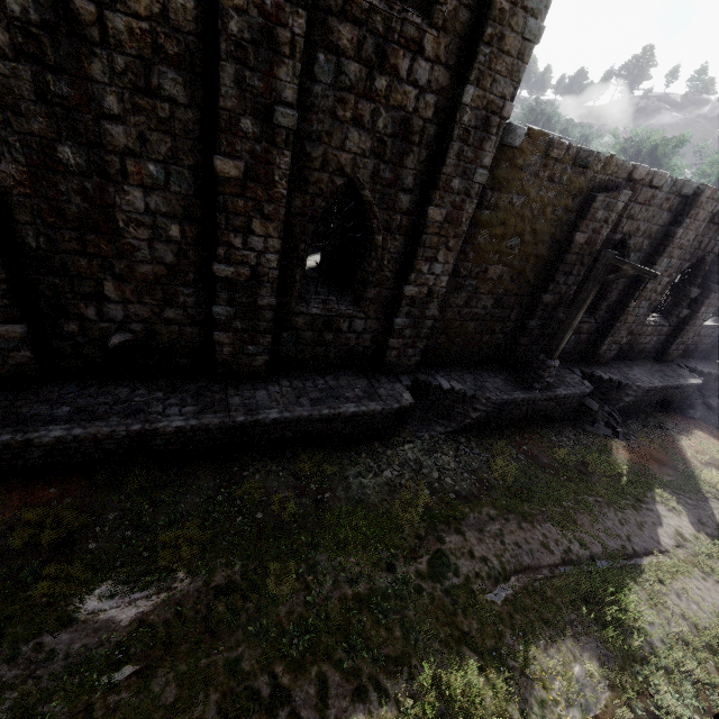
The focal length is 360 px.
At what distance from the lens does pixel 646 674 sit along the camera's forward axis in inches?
263

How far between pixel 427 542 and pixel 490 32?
1031 centimetres

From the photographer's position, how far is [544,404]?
1235 cm

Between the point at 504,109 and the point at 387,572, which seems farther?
the point at 504,109

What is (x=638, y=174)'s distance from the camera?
34.6 feet

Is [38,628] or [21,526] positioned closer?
[38,628]

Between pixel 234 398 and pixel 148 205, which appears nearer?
pixel 148 205

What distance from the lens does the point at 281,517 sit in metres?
7.45

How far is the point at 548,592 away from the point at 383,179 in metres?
9.55

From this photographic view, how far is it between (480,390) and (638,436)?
772 centimetres

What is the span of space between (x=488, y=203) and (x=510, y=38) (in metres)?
3.25

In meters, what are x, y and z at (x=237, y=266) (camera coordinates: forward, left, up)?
(7.58, 2.57, 1.95)

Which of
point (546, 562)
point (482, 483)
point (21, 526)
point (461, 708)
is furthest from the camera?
point (482, 483)

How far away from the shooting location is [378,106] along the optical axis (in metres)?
7.16

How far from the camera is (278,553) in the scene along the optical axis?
265 inches

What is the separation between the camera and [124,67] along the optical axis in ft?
18.4

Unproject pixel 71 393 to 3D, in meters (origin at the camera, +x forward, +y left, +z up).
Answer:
(7.70, 6.17, -0.73)

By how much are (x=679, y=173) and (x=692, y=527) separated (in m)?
32.1

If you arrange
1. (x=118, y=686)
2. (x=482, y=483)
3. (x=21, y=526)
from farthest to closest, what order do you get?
(x=482, y=483) > (x=21, y=526) > (x=118, y=686)

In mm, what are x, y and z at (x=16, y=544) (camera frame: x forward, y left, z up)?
(5750, 5489, -2956)

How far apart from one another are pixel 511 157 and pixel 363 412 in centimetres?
734

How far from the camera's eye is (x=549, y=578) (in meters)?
7.85

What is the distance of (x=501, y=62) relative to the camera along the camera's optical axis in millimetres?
7270
